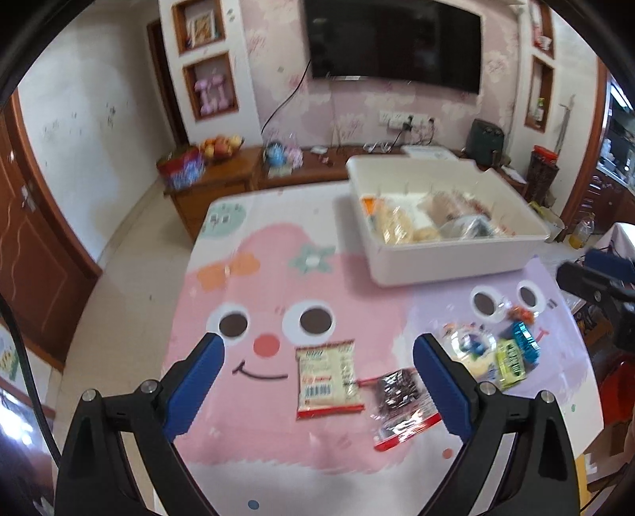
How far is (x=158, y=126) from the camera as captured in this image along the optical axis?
205.4 cm

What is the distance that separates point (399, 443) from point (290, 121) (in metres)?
1.58

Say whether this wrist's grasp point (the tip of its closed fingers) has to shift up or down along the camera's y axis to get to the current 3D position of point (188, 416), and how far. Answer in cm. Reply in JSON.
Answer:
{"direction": "down", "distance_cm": 1.9}

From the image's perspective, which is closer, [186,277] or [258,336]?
[258,336]

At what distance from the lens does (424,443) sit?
19.1 centimetres

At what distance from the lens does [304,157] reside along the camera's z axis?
135.6 cm

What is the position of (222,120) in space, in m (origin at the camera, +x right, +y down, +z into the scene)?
(-0.546, -0.873, 1.164)

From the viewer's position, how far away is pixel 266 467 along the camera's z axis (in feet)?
0.63

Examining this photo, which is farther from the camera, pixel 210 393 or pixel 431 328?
pixel 431 328

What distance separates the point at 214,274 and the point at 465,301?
392 mm

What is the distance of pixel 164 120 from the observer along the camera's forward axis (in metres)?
2.14

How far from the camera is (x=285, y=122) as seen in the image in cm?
131.3

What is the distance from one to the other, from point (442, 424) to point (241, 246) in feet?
1.33

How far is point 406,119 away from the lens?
1.28 m

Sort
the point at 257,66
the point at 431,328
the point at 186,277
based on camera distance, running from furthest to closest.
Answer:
the point at 257,66
the point at 186,277
the point at 431,328

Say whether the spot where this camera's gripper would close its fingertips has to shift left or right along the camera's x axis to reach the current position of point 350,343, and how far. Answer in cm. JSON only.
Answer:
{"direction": "right", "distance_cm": 4.0}

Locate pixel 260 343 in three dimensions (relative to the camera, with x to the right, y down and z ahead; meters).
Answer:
(-0.071, 0.094, 0.295)

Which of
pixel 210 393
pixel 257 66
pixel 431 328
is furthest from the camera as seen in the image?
pixel 257 66

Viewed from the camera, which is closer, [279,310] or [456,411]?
[456,411]

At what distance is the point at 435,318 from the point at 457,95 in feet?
5.40

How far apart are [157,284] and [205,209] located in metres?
0.60

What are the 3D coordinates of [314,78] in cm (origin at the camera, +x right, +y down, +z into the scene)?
(-0.6, -106.7, 105.8)

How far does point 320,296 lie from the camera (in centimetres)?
33.3

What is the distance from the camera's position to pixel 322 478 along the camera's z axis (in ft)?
0.59

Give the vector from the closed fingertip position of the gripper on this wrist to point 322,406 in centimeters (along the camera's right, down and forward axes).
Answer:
(0.7, 10.8, 9.6)

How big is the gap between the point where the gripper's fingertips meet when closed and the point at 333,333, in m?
0.17

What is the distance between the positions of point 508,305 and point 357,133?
143.5 centimetres
